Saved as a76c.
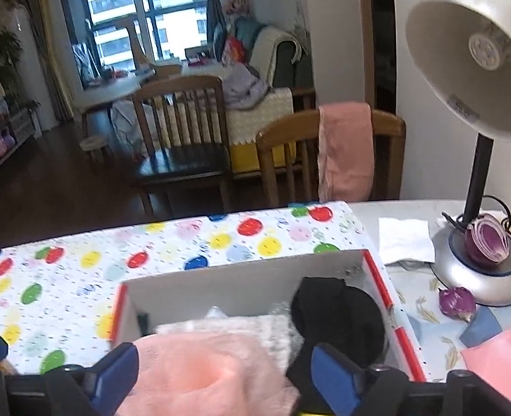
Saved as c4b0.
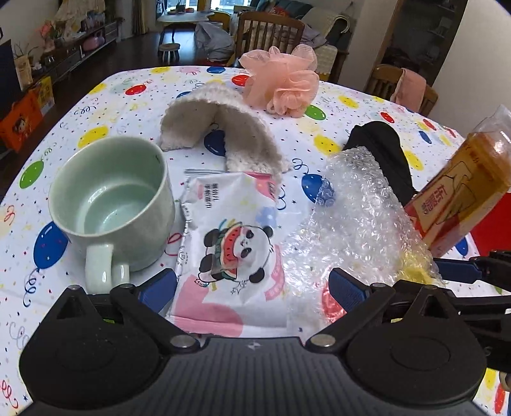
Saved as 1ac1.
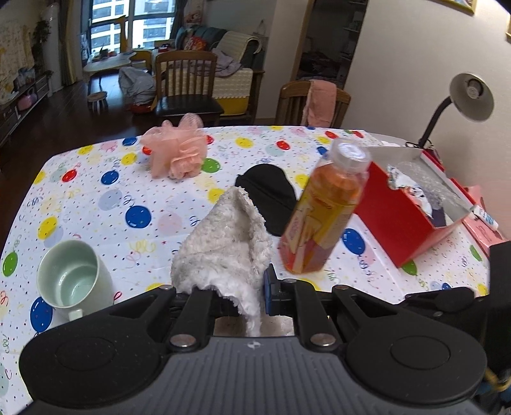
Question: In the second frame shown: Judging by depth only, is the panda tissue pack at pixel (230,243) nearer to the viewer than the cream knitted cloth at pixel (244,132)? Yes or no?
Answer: yes

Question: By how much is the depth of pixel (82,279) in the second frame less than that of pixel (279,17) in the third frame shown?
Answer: 1323mm

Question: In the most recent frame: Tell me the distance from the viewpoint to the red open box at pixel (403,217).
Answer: about 328mm

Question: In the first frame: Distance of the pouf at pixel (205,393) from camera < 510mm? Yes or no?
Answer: yes

